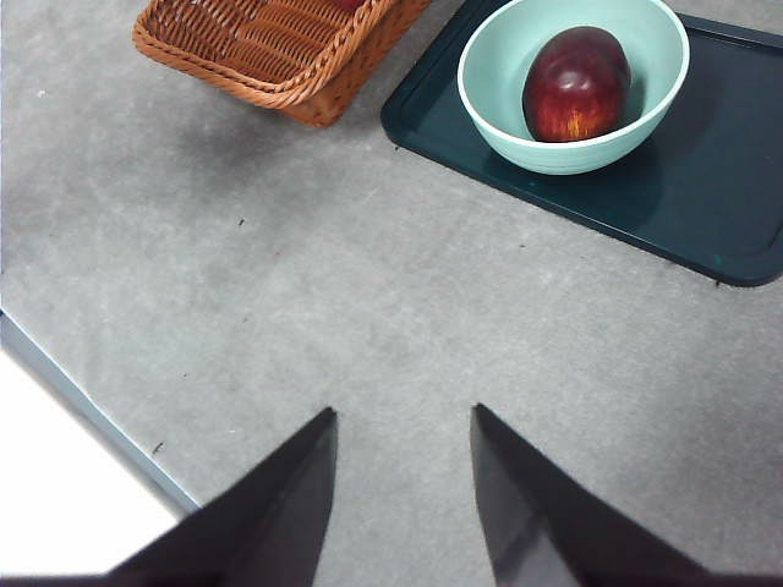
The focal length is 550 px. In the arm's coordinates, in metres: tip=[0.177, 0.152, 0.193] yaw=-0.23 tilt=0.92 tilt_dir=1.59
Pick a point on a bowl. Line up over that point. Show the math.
Bowl: at (489, 66)
Spot straight below the gripper: (511, 520)
Offset right in the picture ~ 0.018 m, ignoring height (the point only appears left of the landing spot because of the viewpoint)
Offset up in the picture ~ 0.253 m
Picture right, in the arm's axes = (cos(yaw), sin(yaw)) = (cos(-0.23), sin(-0.23)) = (0.974, -0.228)
Picture up, in the arm's axes = (-sin(yaw), cos(yaw)) = (0.228, 0.974)
Move = offset right * picture right + offset up * picture up = 0.018 * (0.974, -0.228) + 0.253 * (0.228, 0.974) = (0.075, 0.242) m
New position = tip + move = (0.177, 0.152) + (0.075, 0.242) = (0.252, 0.394) m
Distance to move = sqrt(0.075**2 + 0.242**2) = 0.253 m
Already lined up (within 0.02 m)? 0.253 >= 0.02, so no
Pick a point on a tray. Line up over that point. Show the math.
Tray: at (711, 185)
Spot straight below the gripper: (511, 520)
Offset right in the picture ~ 0.127 m
Offset up in the picture ~ 0.169 m
Picture right, in the arm's axes = (cos(yaw), sin(yaw)) = (cos(-0.23), sin(-0.23)) = (0.974, -0.228)
Picture up, in the arm's axes = (-sin(yaw), cos(yaw)) = (0.228, 0.974)
Move = offset right * picture right + offset up * picture up = 0.127 * (0.974, -0.228) + 0.169 * (0.228, 0.974) = (0.162, 0.136) m
New position = tip + move = (0.177, 0.152) + (0.162, 0.136) = (0.339, 0.288) m
Distance to move = sqrt(0.162**2 + 0.136**2) = 0.212 m
Already lined up (within 0.02 m)? 0.212 >= 0.02, so no
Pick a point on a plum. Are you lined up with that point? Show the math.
Plum: at (578, 84)
Spot straight below the gripper: (511, 520)
Offset right in the picture ~ 0.063 m
Offset up in the picture ~ 0.206 m
Picture right, in the arm's axes = (cos(yaw), sin(yaw)) = (cos(-0.23), sin(-0.23)) = (0.974, -0.228)
Picture up, in the arm's axes = (-sin(yaw), cos(yaw)) = (0.228, 0.974)
Move = offset right * picture right + offset up * picture up = 0.063 * (0.974, -0.228) + 0.206 * (0.228, 0.974) = (0.108, 0.186) m
New position = tip + move = (0.177, 0.152) + (0.108, 0.186) = (0.285, 0.338) m
Distance to move = sqrt(0.108**2 + 0.186**2) = 0.215 m
Lined up (within 0.02 m)? 0.215 >= 0.02, so no
